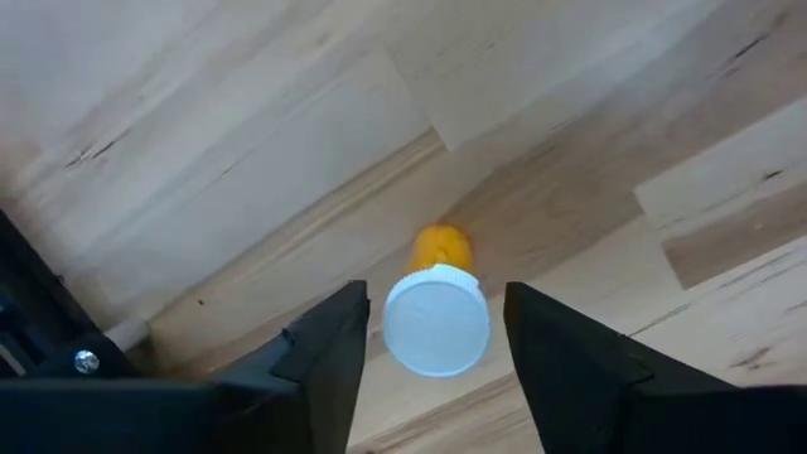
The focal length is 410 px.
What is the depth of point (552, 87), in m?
0.134
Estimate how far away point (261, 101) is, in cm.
14.4
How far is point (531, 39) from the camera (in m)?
0.131
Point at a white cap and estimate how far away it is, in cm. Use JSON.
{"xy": [434, 320], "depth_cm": 9.4}
